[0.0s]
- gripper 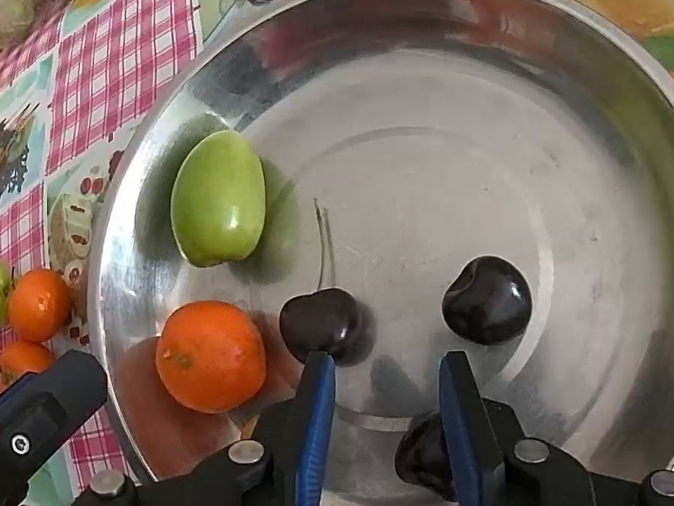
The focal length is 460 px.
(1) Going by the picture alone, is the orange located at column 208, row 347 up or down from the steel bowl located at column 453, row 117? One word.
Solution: down
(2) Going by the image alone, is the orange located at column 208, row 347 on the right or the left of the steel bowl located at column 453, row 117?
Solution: left
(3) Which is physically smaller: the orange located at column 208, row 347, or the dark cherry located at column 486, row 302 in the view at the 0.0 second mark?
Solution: the dark cherry
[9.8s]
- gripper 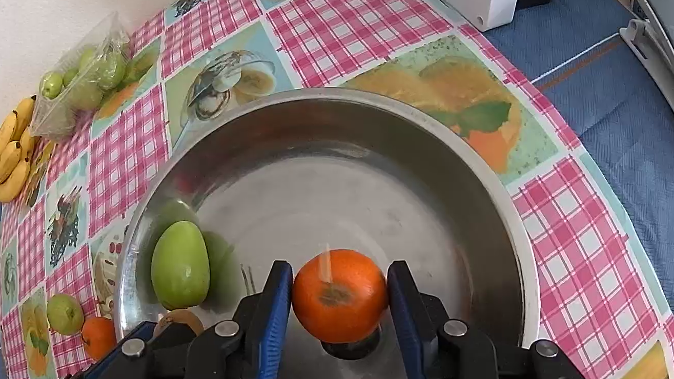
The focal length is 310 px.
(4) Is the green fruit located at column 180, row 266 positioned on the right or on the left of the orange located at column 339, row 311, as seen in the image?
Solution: left
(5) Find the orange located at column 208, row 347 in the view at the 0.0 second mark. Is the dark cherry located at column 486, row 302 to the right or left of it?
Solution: right
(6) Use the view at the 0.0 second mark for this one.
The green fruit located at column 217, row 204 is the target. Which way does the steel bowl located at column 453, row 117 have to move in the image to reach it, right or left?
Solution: left
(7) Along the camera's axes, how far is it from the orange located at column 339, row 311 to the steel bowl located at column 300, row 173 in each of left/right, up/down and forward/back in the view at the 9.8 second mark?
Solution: 2.3 cm to the left / 5.1 cm up / 8.5 cm forward
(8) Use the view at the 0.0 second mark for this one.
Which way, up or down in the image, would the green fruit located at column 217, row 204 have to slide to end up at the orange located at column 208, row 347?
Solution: down
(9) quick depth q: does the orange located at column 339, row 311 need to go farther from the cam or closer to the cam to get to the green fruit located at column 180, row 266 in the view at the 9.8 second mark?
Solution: farther
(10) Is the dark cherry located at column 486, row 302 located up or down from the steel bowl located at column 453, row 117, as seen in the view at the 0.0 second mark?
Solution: down
